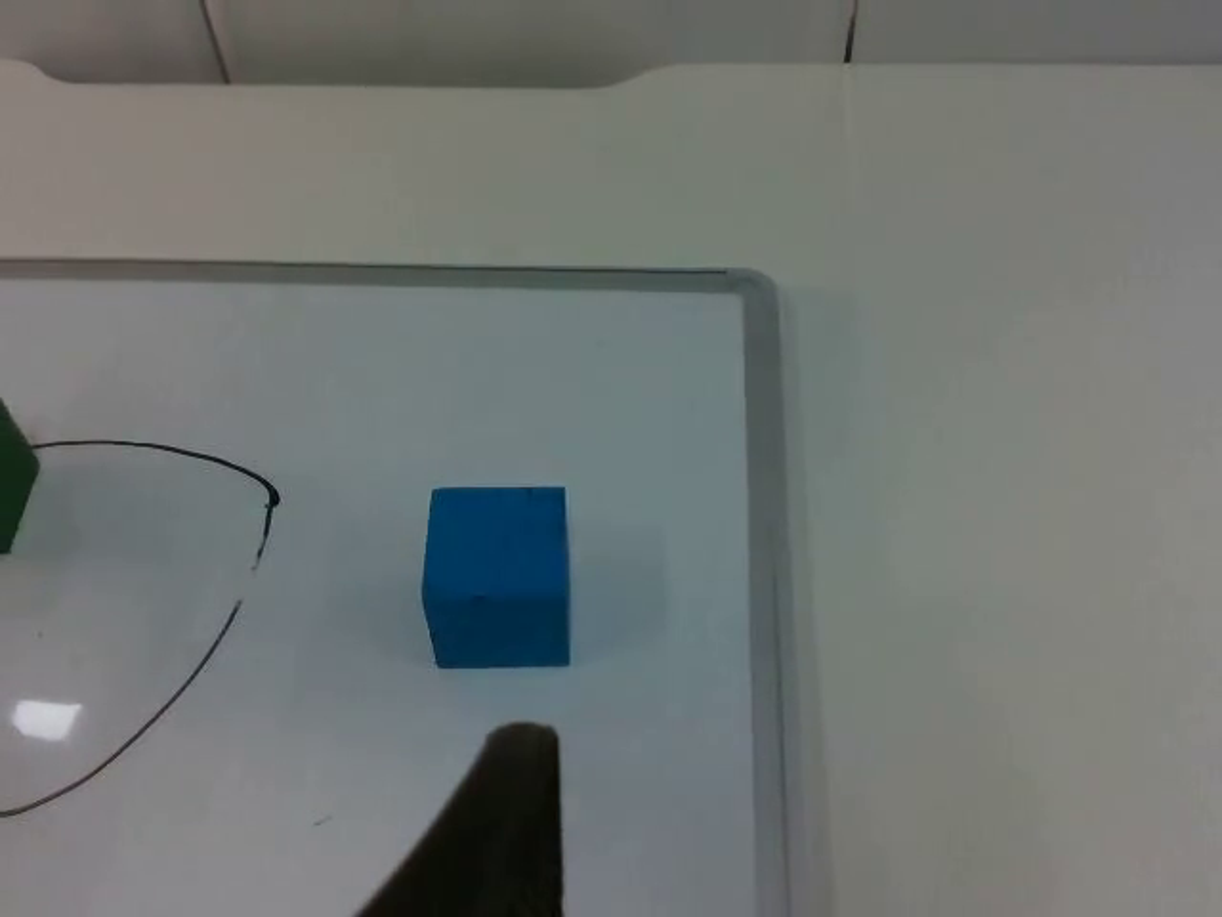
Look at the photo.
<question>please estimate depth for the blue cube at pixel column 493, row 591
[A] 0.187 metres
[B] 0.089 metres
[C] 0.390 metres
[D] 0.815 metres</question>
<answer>C</answer>
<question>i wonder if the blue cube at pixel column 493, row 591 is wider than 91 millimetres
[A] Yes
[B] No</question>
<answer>B</answer>
